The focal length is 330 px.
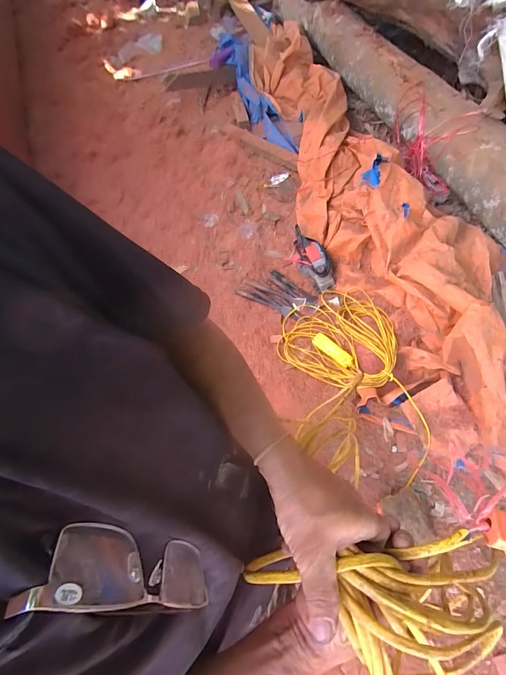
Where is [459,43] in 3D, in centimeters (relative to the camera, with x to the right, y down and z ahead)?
(105.2, -148.9, 141.2)

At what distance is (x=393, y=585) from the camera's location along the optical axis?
27.5 cm

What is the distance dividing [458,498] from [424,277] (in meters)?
0.799

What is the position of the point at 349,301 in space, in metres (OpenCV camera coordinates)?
(0.479, -0.176, 1.495)

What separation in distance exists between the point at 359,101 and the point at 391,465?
2.334 meters

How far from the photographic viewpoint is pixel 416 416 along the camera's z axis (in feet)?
3.996

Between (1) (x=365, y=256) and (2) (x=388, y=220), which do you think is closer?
(2) (x=388, y=220)

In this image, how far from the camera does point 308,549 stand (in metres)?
0.274

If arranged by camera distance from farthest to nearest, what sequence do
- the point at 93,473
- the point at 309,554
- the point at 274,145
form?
the point at 274,145 → the point at 309,554 → the point at 93,473

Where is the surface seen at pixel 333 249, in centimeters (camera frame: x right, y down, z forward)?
(44.0, -46.3, 163.0)

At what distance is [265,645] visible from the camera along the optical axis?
32.0 centimetres

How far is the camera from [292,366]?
4.608ft

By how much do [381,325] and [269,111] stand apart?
179.7 centimetres

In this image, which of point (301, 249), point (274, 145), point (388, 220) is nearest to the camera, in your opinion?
point (388, 220)

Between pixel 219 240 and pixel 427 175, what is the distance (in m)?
1.243

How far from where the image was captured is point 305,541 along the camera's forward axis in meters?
0.275

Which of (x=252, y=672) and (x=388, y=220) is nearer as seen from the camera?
(x=252, y=672)

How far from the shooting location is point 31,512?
0.161 m

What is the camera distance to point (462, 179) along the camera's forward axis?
1464 mm

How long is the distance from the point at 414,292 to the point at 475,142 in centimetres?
90.4

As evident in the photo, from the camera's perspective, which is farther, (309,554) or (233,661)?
(233,661)

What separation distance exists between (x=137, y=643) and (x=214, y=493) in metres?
0.114

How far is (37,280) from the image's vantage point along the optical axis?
0.195 metres
